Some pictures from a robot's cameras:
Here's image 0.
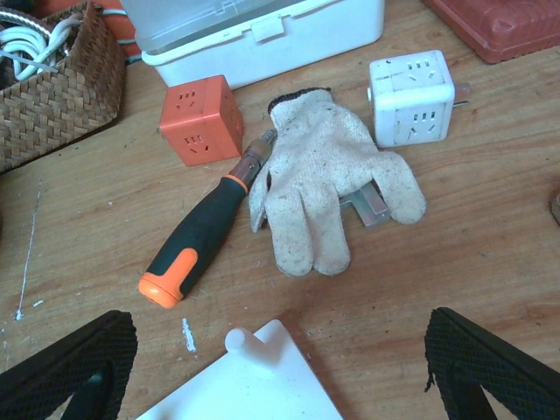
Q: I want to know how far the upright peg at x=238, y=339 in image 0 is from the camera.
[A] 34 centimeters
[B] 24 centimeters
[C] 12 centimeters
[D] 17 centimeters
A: D
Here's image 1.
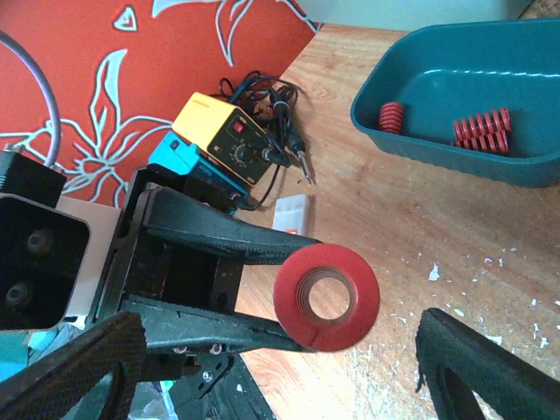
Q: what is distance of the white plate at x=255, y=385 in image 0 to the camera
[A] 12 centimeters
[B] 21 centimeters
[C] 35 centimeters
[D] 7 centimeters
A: B
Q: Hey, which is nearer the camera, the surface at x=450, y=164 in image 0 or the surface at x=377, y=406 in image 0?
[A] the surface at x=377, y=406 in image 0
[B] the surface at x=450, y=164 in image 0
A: A
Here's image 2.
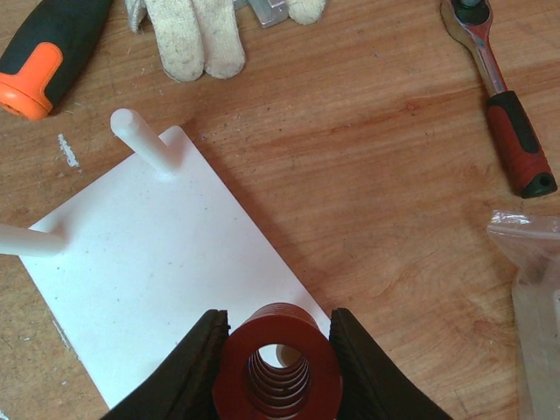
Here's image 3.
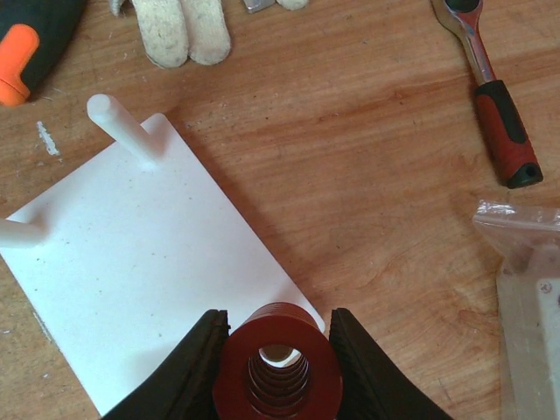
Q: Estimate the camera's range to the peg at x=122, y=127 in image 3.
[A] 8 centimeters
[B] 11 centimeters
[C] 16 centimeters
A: C
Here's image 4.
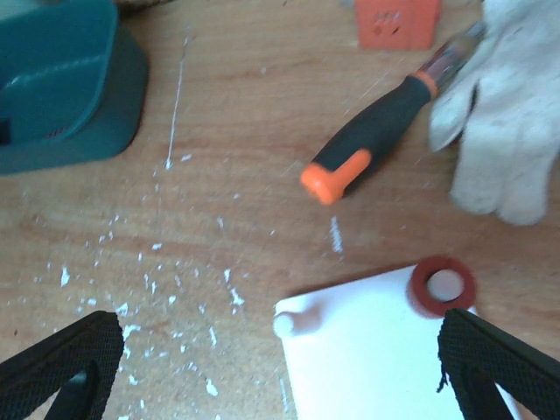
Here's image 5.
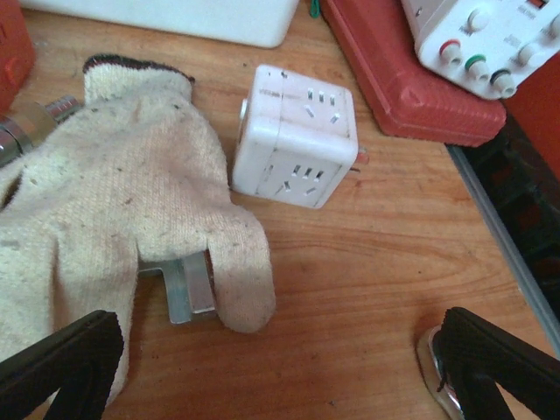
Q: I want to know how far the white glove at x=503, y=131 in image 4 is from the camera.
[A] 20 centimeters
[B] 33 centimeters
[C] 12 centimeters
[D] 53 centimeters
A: A
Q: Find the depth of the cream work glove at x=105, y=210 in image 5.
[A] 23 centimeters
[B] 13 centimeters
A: B
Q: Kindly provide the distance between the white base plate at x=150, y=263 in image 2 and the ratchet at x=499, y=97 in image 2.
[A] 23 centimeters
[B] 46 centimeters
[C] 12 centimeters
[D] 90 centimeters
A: A
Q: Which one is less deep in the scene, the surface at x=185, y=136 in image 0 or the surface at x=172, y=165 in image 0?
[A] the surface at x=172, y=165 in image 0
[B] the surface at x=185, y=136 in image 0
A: B
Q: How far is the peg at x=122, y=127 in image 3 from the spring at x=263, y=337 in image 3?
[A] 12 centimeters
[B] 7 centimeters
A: A
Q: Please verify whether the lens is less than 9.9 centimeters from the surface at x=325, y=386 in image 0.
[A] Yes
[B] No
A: B
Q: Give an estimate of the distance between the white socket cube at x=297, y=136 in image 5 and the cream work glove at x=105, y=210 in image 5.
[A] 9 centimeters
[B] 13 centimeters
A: A
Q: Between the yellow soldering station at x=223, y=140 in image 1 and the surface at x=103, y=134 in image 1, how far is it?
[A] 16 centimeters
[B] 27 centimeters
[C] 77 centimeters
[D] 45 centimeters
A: B
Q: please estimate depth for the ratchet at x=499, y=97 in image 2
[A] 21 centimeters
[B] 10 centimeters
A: A
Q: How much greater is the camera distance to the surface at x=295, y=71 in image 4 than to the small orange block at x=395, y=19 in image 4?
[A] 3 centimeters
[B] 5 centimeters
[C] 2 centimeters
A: B
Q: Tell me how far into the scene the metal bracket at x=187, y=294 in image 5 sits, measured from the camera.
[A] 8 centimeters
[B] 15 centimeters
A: B
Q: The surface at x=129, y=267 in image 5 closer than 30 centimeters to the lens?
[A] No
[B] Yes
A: B
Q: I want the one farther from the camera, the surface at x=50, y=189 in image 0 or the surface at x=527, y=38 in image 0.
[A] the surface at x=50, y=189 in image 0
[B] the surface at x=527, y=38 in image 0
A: A
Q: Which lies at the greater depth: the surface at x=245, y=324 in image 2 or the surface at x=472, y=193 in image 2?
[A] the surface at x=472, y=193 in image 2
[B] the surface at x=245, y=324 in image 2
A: A
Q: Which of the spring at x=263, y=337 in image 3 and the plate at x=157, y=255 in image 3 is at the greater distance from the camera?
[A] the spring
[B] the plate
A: B
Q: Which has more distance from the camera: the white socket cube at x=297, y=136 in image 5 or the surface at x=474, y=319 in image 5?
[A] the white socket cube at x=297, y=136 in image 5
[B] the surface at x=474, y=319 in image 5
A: A
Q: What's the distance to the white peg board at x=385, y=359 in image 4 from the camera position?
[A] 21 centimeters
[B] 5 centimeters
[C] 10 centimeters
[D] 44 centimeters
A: A
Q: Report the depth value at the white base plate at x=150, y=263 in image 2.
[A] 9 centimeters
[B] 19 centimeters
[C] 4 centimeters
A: B
